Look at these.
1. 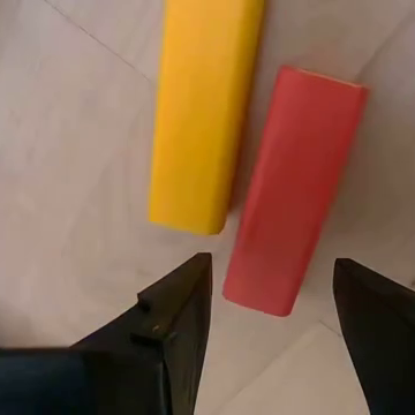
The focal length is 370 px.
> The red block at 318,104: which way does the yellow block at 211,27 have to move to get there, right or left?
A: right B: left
A
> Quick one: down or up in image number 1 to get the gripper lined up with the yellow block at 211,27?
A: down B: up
B
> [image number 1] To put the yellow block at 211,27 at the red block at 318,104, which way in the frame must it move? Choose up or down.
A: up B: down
B
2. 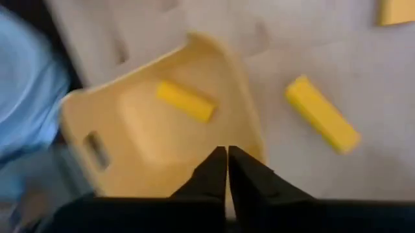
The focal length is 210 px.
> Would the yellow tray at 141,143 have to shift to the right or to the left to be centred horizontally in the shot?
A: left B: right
B
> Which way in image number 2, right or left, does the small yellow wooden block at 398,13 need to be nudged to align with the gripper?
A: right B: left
B
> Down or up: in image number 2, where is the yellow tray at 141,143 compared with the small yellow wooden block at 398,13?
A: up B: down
B
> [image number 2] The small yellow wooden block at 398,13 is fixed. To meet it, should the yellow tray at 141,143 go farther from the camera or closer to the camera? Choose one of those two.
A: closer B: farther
A
